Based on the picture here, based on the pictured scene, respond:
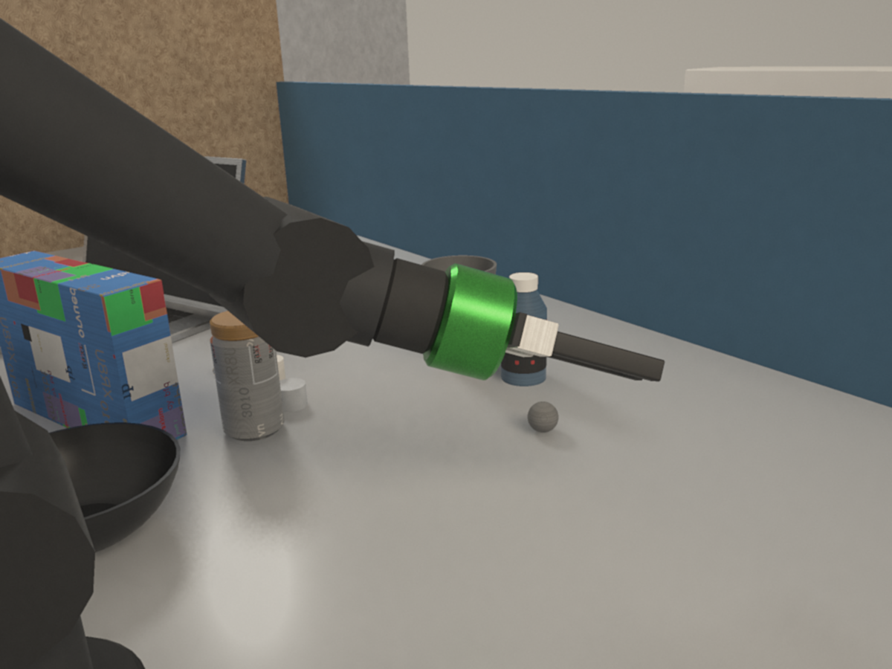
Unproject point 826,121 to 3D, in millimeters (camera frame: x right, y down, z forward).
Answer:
(372, -208, 767)

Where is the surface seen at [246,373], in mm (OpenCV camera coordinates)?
(-186, 36, 731)

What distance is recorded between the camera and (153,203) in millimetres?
408

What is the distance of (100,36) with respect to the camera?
4.920ft

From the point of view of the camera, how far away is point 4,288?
0.790 metres

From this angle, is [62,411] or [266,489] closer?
[266,489]

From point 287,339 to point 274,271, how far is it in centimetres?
4.6

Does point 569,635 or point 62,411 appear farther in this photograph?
point 62,411

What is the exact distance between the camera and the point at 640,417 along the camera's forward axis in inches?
30.70

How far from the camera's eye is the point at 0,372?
3.123ft

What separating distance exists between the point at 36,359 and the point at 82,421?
8.6 centimetres

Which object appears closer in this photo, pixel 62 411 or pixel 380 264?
pixel 380 264

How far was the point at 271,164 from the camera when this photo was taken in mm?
1769

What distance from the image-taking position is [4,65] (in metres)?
0.331

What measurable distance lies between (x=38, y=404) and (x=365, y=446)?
363 millimetres

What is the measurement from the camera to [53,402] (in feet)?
2.632

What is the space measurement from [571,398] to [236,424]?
1.121 ft

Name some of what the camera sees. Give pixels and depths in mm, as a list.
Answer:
- ball (543, 417): 740 mm
